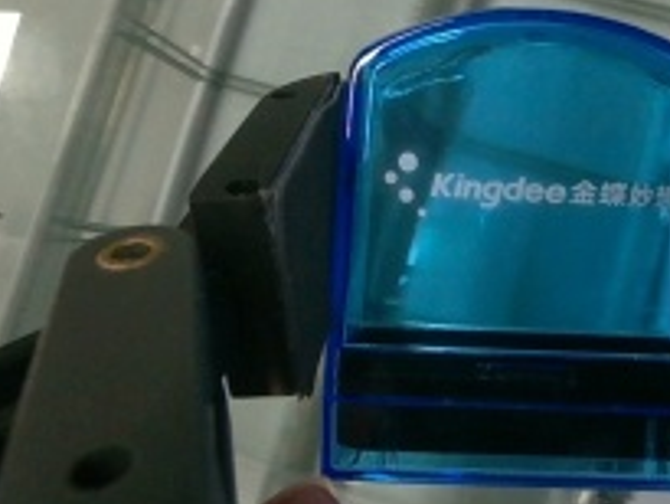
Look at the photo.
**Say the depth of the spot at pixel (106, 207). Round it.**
Approximately 22 centimetres

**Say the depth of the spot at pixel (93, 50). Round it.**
Approximately 22 centimetres

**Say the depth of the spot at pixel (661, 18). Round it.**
Approximately 17 centimetres

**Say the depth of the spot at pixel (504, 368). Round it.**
Approximately 8 centimetres

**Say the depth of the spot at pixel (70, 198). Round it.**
Approximately 22 centimetres

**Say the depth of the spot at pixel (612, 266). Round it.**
Approximately 8 centimetres

